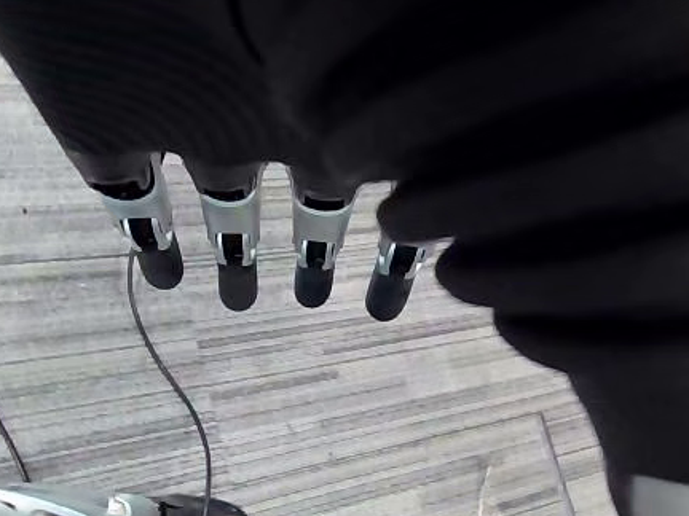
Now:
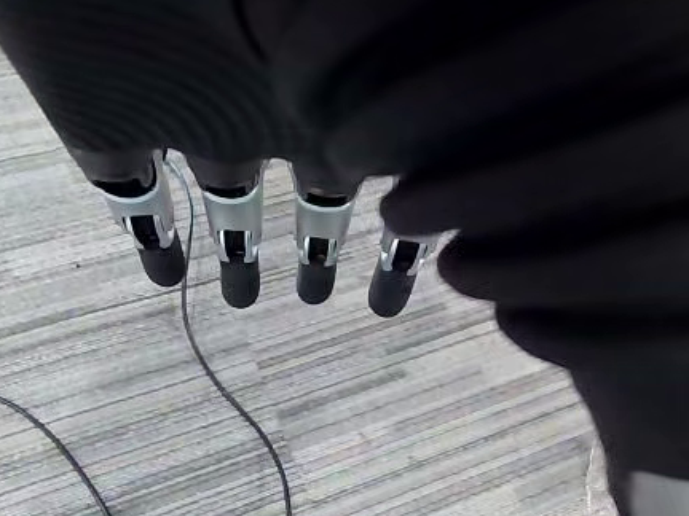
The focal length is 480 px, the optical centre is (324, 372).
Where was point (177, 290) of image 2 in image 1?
[126, 257]
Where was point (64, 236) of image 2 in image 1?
[14, 177]
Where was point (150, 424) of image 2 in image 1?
[80, 386]
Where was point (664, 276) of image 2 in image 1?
on the gripper
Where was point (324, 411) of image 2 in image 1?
[257, 399]
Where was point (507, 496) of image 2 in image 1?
[411, 500]
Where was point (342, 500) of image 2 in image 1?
[261, 486]
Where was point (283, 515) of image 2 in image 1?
[202, 492]
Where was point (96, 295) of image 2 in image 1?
[40, 245]
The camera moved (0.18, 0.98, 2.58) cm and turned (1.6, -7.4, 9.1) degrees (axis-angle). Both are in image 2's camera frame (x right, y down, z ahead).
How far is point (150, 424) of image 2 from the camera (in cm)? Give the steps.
Same point in image 1: (80, 386)
Lens distortion: small
Corrected for the turn = (80, 386) rotated by (-1.6, 7.4, -9.1) degrees = (159, 430)
Disparity in x = 159 - 150 = 9 px, too small to triangulate
Depth by eye ≈ 56.2 cm
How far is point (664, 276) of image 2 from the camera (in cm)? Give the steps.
Same point in image 1: it moves with the camera, so can't triangulate
Depth by eye ≈ 8.8 cm
